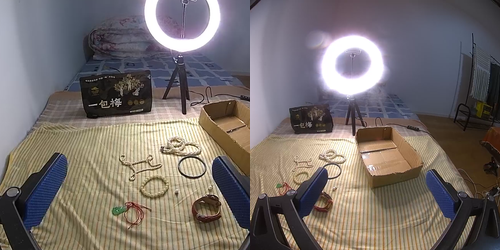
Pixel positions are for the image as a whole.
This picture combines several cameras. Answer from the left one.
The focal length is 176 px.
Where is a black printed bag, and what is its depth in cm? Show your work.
Location: (119, 94)
Opposite edges: (81, 98), (151, 90)
Apparent span = √((151 − 81)² + (98 − 90)²) = 70 px
True span ≈ 23.8 cm
Depth = focal length × true span ÷ apparent span = 176 × 23.8 ÷ 70 = 59.8 cm
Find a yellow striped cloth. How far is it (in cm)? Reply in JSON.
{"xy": [86, 148], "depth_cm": 45.6}
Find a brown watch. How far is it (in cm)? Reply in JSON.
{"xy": [207, 208], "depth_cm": 29.5}
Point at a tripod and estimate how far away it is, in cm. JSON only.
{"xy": [181, 72], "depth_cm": 60.1}
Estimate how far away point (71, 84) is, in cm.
92.4
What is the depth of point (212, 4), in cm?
47.5
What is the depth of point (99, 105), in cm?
58.1
